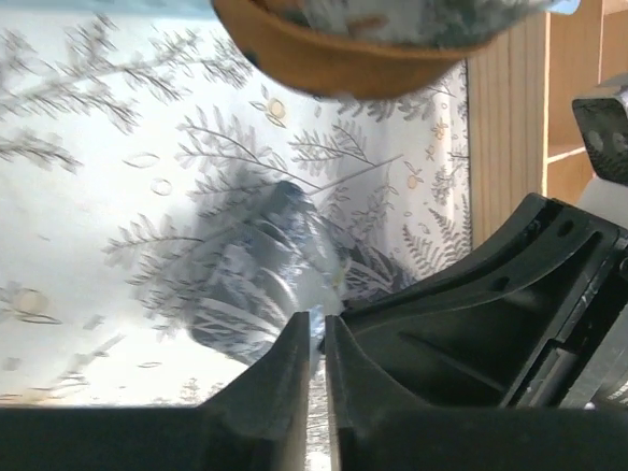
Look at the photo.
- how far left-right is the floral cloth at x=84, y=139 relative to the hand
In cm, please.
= 7.3 left
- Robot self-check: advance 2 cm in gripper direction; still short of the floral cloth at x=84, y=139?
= yes
